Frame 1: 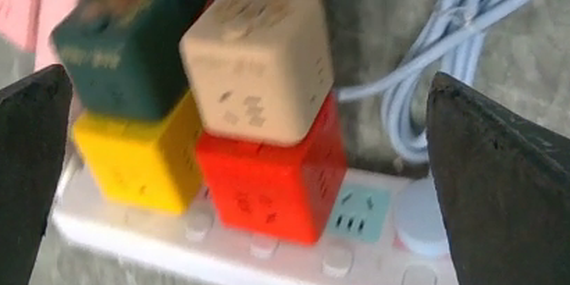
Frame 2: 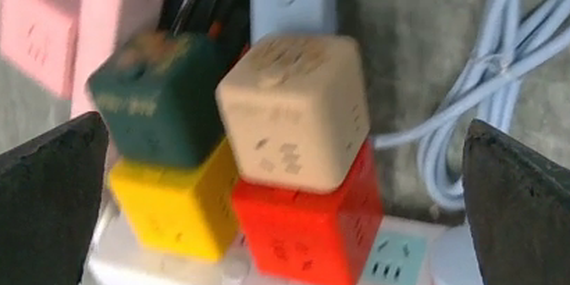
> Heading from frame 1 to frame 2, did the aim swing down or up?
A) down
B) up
B
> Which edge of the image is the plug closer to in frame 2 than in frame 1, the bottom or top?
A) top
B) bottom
B
